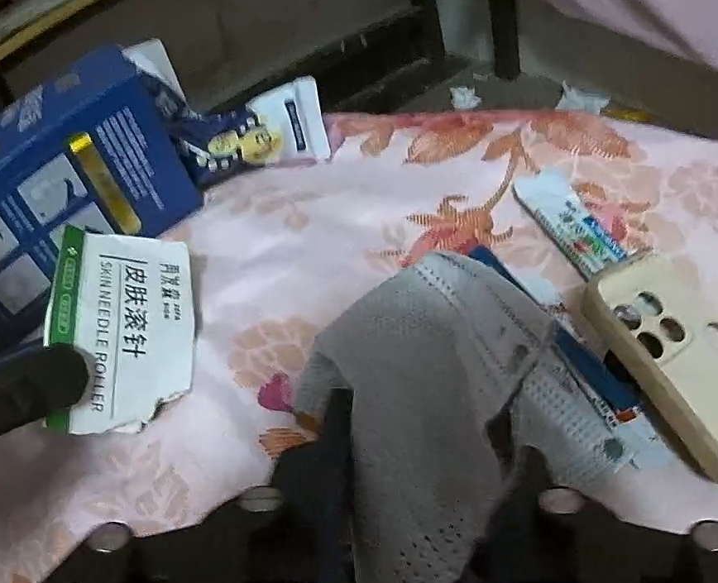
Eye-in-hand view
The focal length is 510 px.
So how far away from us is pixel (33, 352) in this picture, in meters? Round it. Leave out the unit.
0.12
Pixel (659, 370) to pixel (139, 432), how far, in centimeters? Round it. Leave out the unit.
15
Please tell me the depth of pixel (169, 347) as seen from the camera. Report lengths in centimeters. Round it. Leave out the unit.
16
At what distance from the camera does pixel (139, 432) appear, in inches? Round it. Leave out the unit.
6
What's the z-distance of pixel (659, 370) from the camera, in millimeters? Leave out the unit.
114
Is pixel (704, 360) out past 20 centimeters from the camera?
nope
